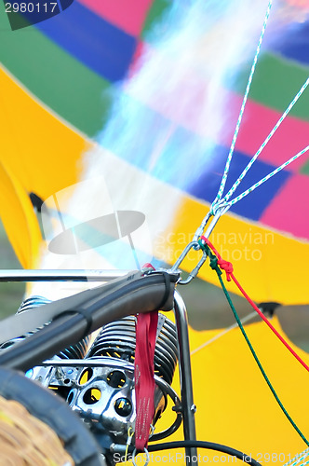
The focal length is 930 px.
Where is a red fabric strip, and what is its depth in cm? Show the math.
Position in the image: (145, 376)
Edge pixels: (141, 449), (147, 313)
Size in pixels = √((147 - 141)² + (449 - 313)²) = 136 px
Actual size ≈ 30.8 cm
Distance from the camera = focal length · actual size / size in pixels = 930 · 30.8 / 136 = 210.6 cm
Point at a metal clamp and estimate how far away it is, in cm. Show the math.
Position in the image: (183, 256)
Edge pixels: (181, 284), (196, 241)
Size in pixels = √((196 - 181)² + (284 - 241)²) = 46 px
Actual size ≈ 10.7 cm
Distance from the camera = focal length · actual size / size in pixels = 930 · 10.7 / 46 = 216.3 cm
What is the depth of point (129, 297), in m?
1.94
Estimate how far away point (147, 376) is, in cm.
211.2
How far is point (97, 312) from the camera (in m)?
1.82
